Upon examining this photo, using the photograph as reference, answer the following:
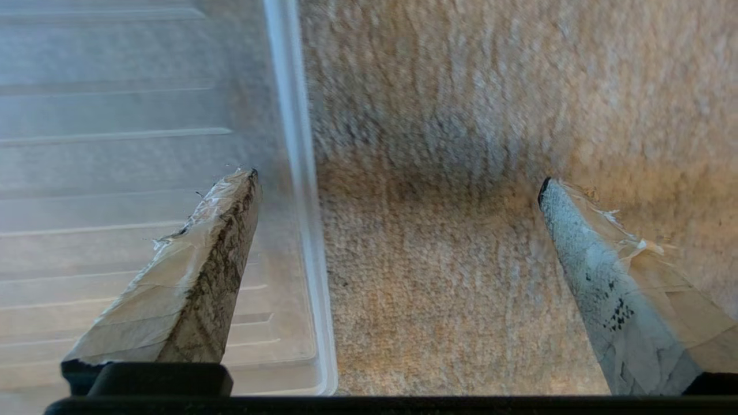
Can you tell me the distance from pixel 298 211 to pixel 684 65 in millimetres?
141

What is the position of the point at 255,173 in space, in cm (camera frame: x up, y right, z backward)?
(1.2, -3.9, -12.4)

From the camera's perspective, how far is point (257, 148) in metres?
0.124

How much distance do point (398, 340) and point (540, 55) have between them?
0.442ft

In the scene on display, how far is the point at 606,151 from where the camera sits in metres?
0.137

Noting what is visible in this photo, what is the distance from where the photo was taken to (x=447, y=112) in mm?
124

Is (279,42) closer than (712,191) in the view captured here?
Yes

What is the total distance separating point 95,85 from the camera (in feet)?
0.359

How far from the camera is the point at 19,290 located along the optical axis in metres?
0.144

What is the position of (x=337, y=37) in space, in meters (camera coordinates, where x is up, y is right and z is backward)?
(0.051, -0.010, -0.109)

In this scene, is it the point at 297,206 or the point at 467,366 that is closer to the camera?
the point at 297,206

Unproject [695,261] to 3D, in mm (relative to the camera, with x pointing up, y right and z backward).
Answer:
(-24, 151, -171)

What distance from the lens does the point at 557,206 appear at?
0.369 feet

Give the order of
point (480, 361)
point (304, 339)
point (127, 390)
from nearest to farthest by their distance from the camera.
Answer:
point (127, 390) < point (304, 339) < point (480, 361)

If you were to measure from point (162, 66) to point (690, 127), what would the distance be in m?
0.180

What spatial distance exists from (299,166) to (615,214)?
12.9cm

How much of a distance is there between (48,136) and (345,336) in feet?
0.444

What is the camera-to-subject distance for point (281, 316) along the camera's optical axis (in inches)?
6.45

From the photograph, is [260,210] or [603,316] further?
[260,210]

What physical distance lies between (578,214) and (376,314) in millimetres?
99

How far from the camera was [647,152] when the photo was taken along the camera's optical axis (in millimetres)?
138

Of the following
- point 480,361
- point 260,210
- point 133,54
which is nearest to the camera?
point 133,54

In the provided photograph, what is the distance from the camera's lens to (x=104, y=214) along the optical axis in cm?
13.1
